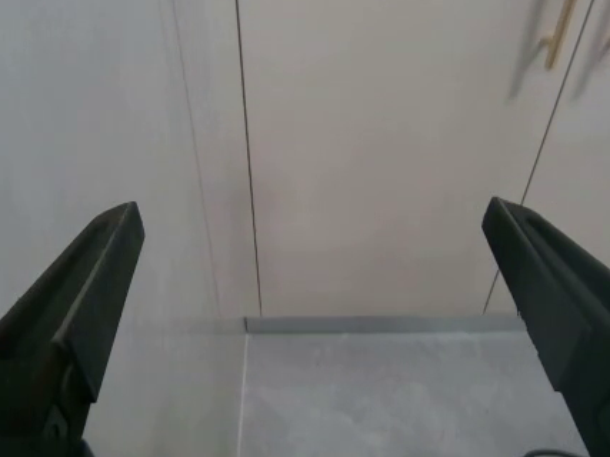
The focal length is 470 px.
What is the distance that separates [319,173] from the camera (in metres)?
0.643

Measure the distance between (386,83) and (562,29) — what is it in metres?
0.197

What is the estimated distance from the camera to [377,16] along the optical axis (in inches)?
20.42

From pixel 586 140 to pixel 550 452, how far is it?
0.478 m

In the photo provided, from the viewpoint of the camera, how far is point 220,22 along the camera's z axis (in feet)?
1.737

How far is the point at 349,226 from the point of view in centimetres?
70.1

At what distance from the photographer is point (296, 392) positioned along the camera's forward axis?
823mm

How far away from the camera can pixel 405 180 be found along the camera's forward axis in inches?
25.77

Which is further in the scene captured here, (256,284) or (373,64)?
(256,284)

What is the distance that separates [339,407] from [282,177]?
16.54 inches

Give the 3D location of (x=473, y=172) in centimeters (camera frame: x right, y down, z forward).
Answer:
(23.0, -7.7, 65.0)

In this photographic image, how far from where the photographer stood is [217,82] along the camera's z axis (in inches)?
22.69

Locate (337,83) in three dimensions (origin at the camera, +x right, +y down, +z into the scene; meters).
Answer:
(0.039, -0.175, 0.566)

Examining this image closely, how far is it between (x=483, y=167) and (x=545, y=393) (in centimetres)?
46.2

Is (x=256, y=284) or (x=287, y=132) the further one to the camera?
(x=256, y=284)

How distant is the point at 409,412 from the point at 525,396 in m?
0.213

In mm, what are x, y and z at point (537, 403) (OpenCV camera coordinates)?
(405, 305, 823)

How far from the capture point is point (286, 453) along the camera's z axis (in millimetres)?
740

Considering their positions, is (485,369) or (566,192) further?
(485,369)

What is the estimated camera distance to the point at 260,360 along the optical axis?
34.22 inches

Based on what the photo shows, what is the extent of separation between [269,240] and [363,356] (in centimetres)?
32.2
